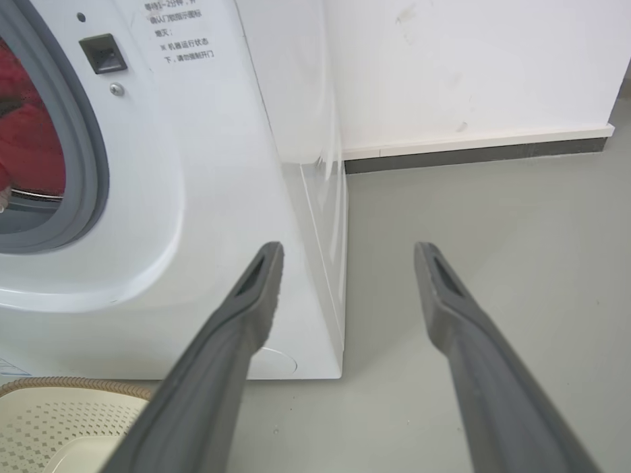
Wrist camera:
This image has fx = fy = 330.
Is it the case that the point at [278, 153] lies farther from the camera than the point at [550, 122]? Answer yes or no.
Answer: No
Tell me if the white wall at [452, 61] is nearer to the camera than 1000 millimeters. Answer yes or no.
Answer: Yes
How far is the point at [103, 135] from me, looking through this camera in millimeters?
Answer: 266
the depth at the point at [129, 274] in millimeters?
Answer: 381
Tell me the depth offset from the point at [67, 294] to the point at [423, 121]. Use millimeters.
Answer: 396
Could you tell me how far apart the point at [550, 122] and the white wall at [452, 61] really are in millimeters?
Answer: 302
If I'm looking through this camera, how far away is the point at [265, 113] in millimeters?
Answer: 223
Tell me how far it is between the point at [67, 294] and the point at [278, 153]. Use millimeters.
Answer: 346
